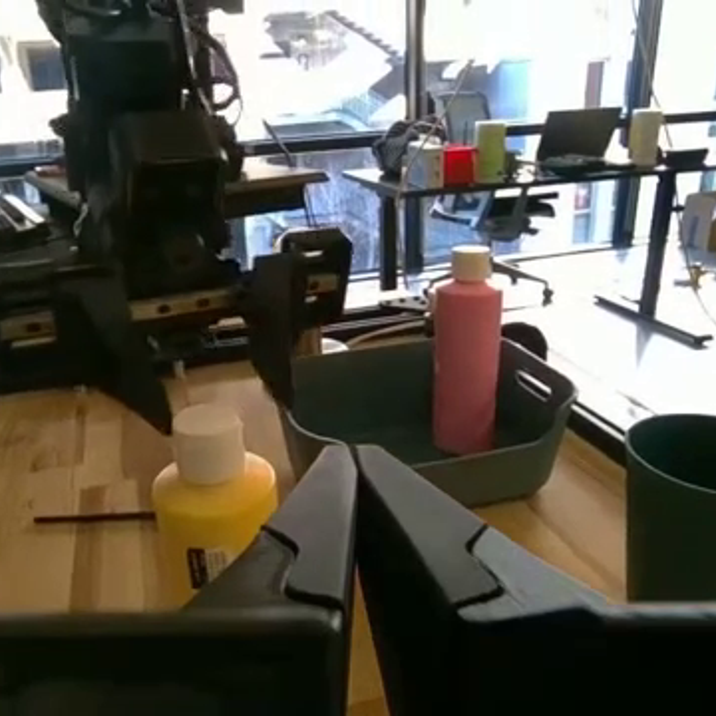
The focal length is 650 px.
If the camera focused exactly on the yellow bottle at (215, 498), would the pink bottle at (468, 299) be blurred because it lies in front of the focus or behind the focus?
behind the focus
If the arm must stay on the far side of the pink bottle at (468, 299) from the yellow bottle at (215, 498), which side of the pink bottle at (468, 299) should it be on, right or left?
right
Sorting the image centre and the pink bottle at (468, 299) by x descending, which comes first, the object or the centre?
the object
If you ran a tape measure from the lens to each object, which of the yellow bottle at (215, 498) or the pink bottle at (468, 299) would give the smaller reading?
the yellow bottle
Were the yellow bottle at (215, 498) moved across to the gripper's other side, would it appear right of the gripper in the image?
yes
